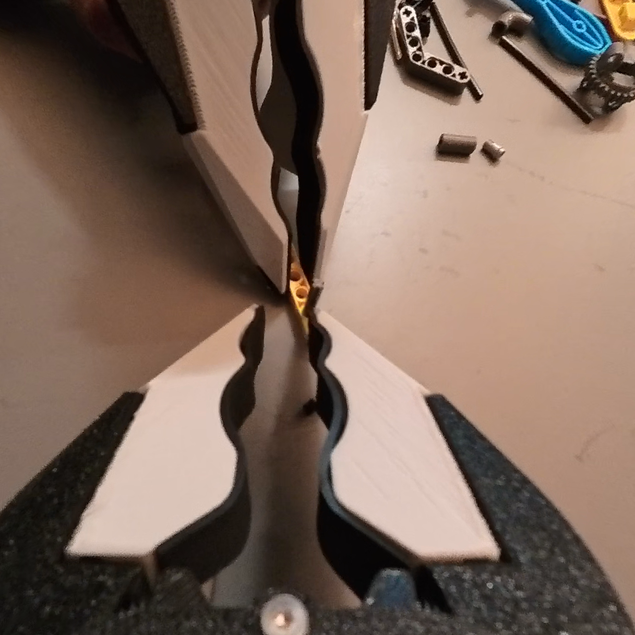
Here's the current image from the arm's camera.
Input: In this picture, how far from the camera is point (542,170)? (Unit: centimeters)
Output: 21.5 cm.
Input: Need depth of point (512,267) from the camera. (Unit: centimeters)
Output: 19.2 cm.
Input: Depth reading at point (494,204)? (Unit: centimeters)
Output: 20.4 cm.
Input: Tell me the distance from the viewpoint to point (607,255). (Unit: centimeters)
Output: 20.0 cm.
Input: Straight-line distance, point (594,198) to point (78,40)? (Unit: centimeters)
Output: 25.9 cm.
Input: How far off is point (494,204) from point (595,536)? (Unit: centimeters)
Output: 14.2 cm.
